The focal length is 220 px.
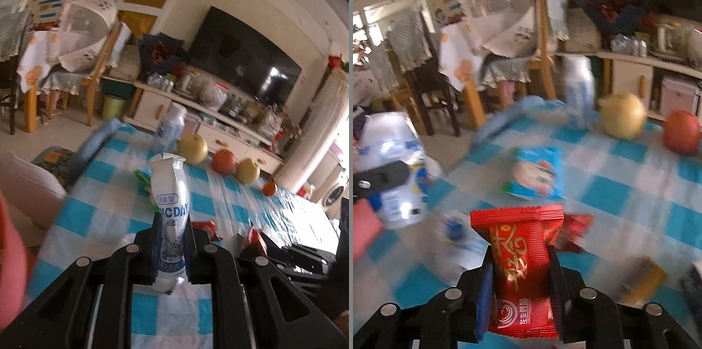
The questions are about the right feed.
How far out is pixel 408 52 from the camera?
1.060 m

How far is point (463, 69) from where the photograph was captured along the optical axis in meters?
1.182

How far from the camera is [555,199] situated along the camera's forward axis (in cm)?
26.3

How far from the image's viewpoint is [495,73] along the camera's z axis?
1.381m

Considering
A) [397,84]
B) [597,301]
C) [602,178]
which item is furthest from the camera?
[397,84]

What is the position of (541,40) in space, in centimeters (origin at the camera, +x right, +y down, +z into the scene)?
(8.4, -81.1, 112.8)

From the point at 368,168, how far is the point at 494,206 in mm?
167

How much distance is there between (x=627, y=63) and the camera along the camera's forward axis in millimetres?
1053

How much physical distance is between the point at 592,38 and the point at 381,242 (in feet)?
4.964

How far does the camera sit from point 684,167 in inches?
10.66

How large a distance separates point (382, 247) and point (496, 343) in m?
0.206

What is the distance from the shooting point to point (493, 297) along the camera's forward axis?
0.306ft

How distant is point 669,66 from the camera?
0.905 meters

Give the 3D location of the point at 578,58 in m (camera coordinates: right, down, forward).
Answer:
(0.083, -0.194, 0.317)

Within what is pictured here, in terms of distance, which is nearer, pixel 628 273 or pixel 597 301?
pixel 597 301

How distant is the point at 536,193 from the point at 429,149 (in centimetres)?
140.3

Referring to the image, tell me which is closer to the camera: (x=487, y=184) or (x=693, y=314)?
(x=693, y=314)

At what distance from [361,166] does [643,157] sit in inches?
13.73

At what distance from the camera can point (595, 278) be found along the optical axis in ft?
0.584

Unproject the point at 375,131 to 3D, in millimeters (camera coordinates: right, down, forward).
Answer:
(-114, -35, 133)

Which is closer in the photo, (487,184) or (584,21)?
(487,184)

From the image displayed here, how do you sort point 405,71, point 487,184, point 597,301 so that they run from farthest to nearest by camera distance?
point 405,71, point 487,184, point 597,301

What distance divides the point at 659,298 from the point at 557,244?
114mm
